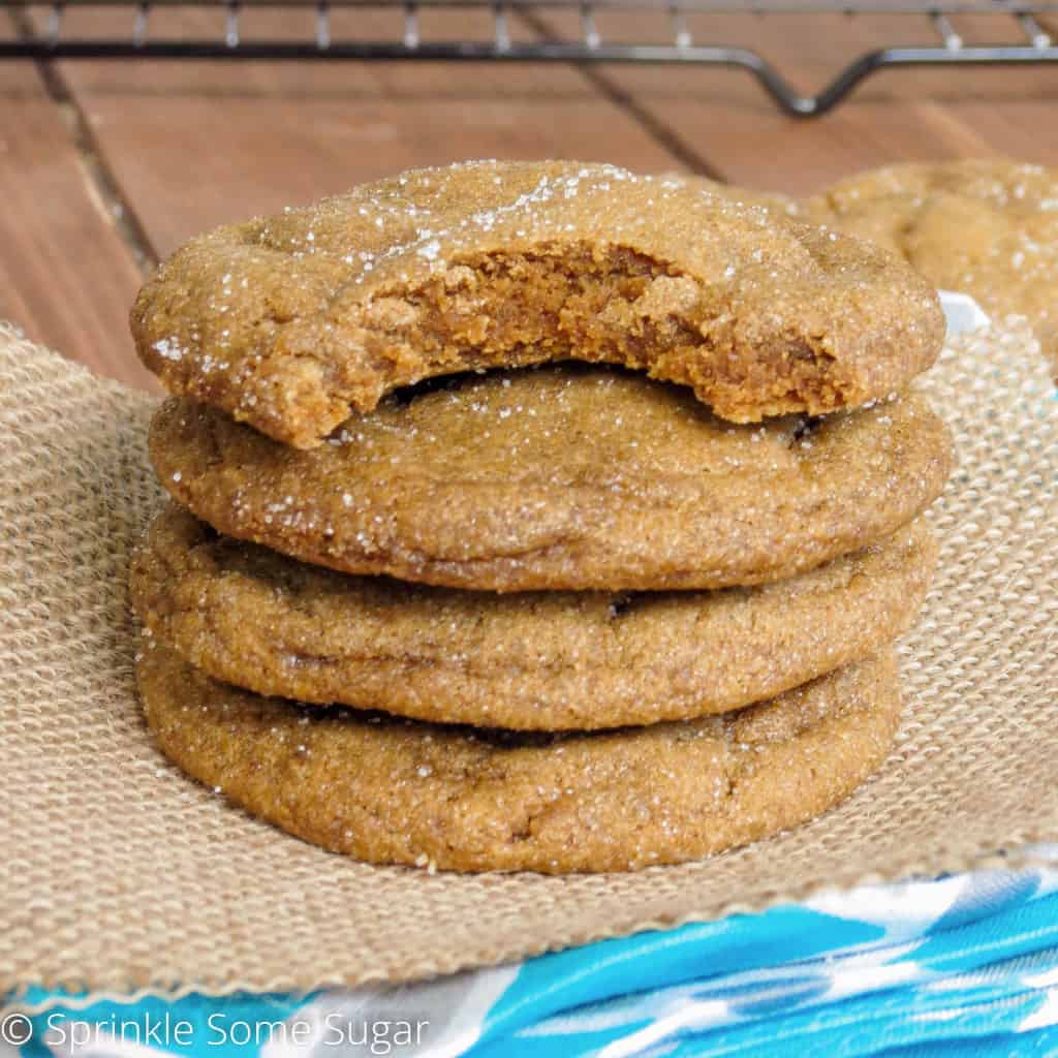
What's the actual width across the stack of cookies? 3.3 inches
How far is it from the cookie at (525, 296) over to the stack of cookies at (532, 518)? 1.0 inches
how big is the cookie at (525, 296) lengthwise 3.3 inches
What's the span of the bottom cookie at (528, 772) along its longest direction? 3.0 inches
